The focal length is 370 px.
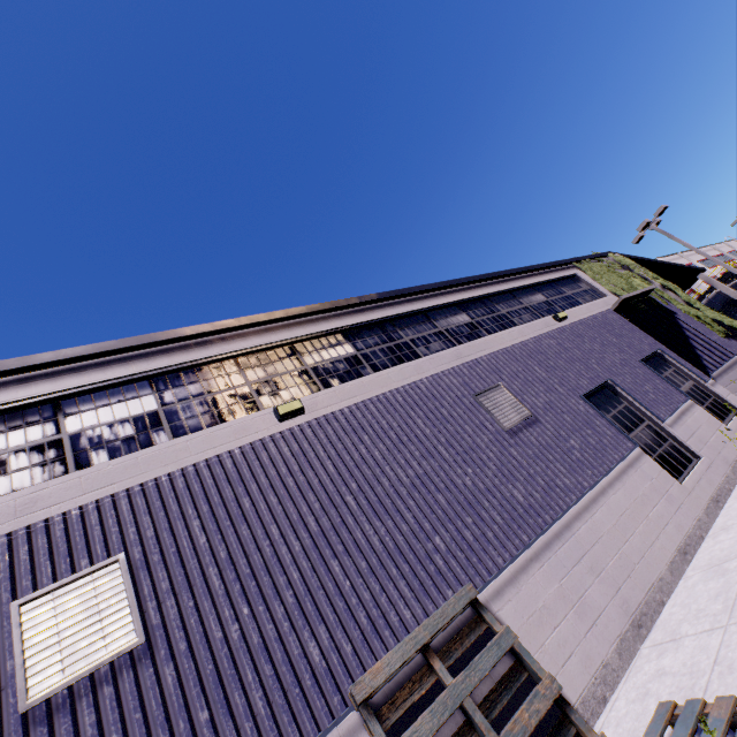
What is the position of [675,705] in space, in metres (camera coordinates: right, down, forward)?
(2.82, 3.10, 3.39)

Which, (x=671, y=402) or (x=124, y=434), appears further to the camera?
(x=671, y=402)

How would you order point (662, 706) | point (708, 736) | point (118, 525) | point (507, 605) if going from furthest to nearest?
point (507, 605), point (118, 525), point (662, 706), point (708, 736)

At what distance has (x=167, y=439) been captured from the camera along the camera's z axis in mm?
5605

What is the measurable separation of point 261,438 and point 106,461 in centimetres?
210

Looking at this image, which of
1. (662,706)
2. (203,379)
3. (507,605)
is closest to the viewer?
(662,706)

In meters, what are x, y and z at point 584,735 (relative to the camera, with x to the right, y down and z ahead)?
(2.25, 3.82, 3.84)

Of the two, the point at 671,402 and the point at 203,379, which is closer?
the point at 203,379

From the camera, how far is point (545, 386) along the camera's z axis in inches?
342

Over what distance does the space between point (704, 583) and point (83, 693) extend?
785 cm

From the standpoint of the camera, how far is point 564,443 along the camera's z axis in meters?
7.51

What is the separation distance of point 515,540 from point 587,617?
1.28 m

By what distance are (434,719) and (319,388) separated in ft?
16.0

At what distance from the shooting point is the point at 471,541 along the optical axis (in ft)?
18.2

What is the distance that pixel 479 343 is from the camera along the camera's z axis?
30.3 feet

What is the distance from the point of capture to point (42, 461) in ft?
16.2

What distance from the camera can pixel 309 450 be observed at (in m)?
5.91

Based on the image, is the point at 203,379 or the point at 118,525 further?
the point at 203,379

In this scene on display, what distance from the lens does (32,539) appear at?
421cm

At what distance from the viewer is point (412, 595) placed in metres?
4.82

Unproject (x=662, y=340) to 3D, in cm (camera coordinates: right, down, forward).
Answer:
(1138, -109, 1425)

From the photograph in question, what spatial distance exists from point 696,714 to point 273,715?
12.5 ft

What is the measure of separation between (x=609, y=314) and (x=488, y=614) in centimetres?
1123
